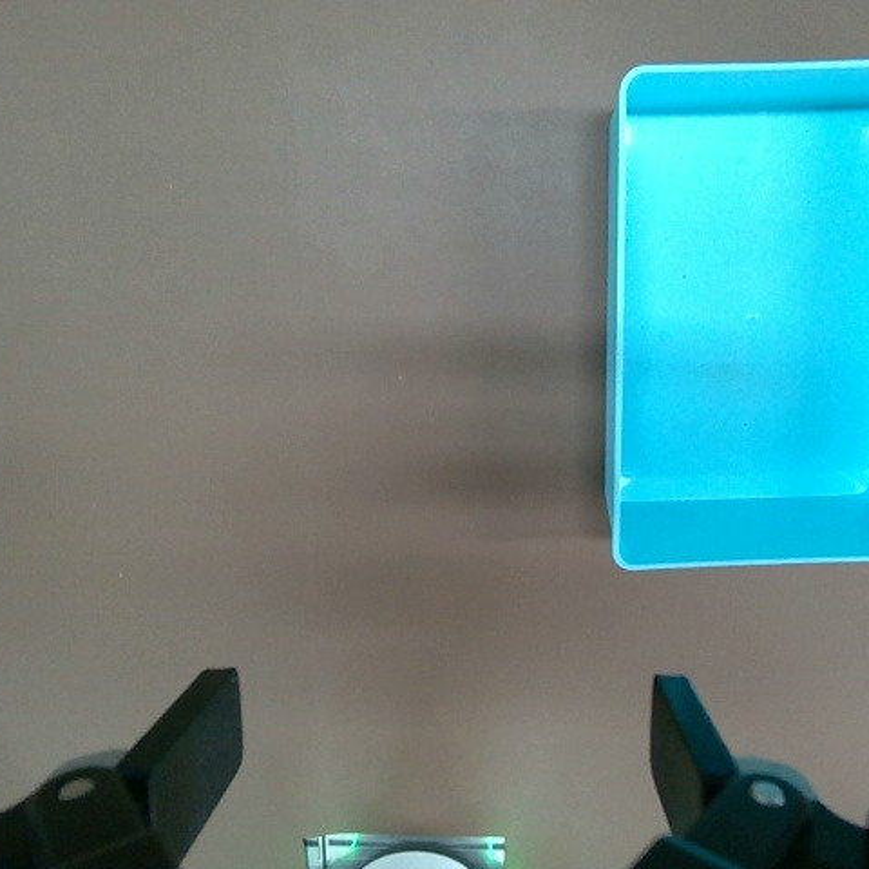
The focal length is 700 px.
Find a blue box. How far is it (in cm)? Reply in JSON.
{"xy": [813, 212], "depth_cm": 51.3}
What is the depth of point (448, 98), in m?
0.493
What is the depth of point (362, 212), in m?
0.515
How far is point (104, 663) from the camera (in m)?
0.628
